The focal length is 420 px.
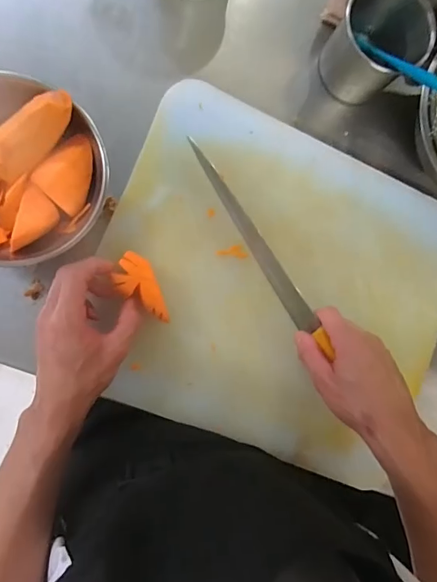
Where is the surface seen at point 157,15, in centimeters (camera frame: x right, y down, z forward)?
(-7.0, -31.1, 47.7)

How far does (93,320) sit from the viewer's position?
0.389 meters

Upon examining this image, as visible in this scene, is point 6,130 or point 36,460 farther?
point 6,130

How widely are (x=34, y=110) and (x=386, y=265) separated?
392 mm

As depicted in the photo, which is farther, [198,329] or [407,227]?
[407,227]

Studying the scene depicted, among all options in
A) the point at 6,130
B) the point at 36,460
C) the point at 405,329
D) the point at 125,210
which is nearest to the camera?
the point at 36,460

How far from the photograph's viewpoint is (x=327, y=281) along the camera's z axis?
459 millimetres

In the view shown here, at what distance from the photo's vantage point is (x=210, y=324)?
0.445 meters

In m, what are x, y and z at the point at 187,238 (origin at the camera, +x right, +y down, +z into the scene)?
(-0.033, -0.055, 0.440)

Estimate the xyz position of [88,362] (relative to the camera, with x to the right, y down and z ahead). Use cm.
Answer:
(-11.0, 6.1, 34.5)

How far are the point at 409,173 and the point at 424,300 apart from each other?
0.569 feet

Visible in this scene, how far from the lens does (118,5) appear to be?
46.3 centimetres

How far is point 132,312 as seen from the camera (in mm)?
382

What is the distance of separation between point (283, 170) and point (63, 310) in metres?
0.273

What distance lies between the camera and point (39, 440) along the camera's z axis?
33.0cm

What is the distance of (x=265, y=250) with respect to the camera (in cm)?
42.6

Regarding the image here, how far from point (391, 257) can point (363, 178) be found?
9.6 centimetres

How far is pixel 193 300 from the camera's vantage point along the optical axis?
0.441 metres

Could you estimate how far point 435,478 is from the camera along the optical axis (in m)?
0.340

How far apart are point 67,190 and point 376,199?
337mm

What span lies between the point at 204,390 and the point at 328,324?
0.473 feet

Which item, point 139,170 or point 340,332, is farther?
point 139,170

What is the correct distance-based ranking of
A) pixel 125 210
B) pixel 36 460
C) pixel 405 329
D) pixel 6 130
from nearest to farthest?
pixel 36 460
pixel 6 130
pixel 125 210
pixel 405 329
